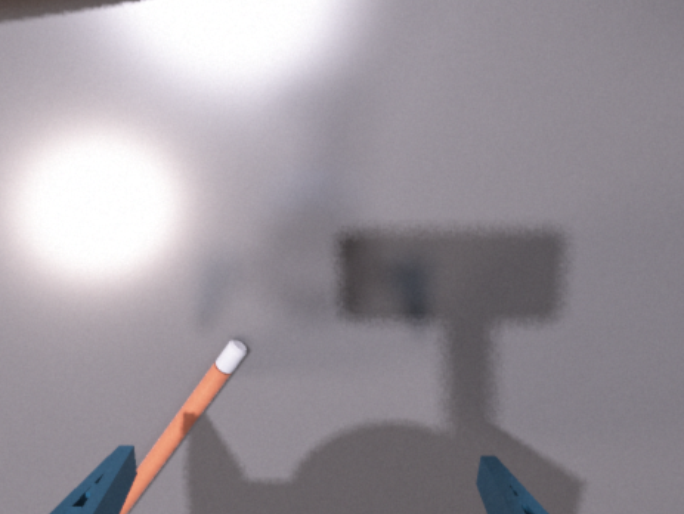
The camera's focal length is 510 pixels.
Seen from the camera, the pen located at 185,420 lies at a depth of 18.2 cm.
Seen from the camera, the spot at pixel 380,482 lies at a depth of 20.2 cm.
Seen from the camera, the spot at pixel 525,369 lies at a depth of 19.0 cm.
Seen from the camera, the spot at pixel 557,242 lies at a depth of 17.6 cm.
Seen from the camera, the spot at pixel 492,19 lies at a depth of 15.6 cm.
